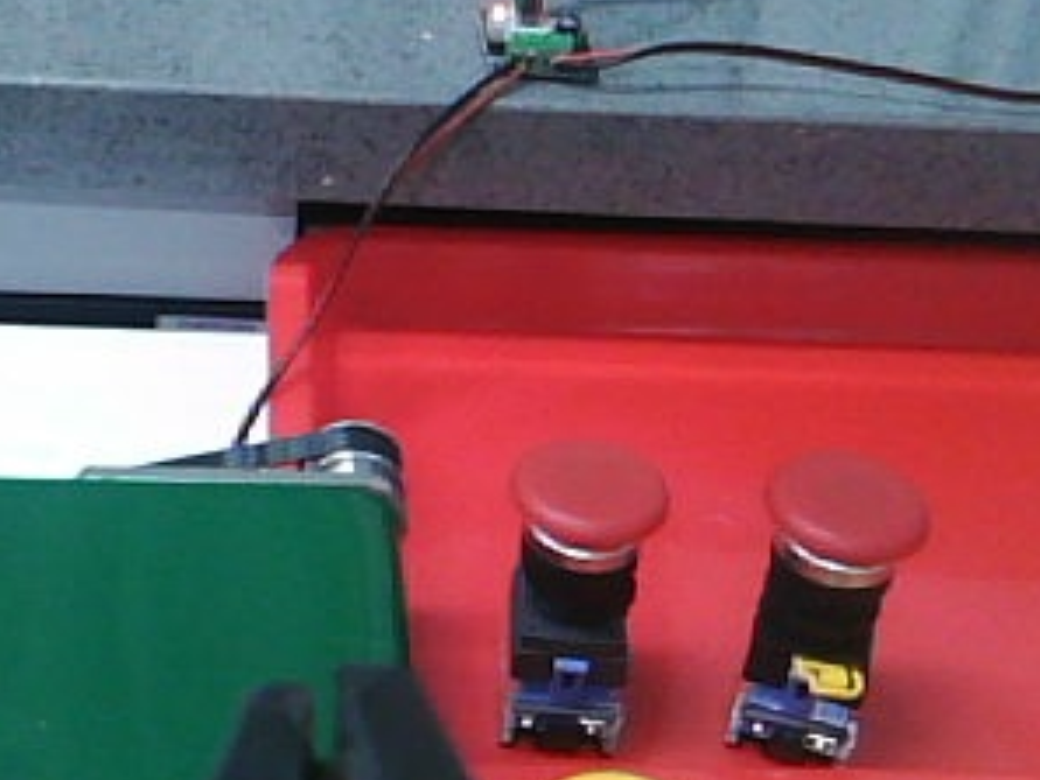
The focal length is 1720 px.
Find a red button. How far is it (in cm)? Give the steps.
Pixel: (852, 508)
Edge pixels: (772, 508), (926, 508)
Size in the image = 926 - 772 = 154 px
Real size ≈ 3.6 cm
Depth = focal length · real size / size in the image = 1720 · 3.6 / 154 = 40.2 cm
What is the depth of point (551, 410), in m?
0.57
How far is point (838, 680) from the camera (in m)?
0.42
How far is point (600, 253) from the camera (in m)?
0.59
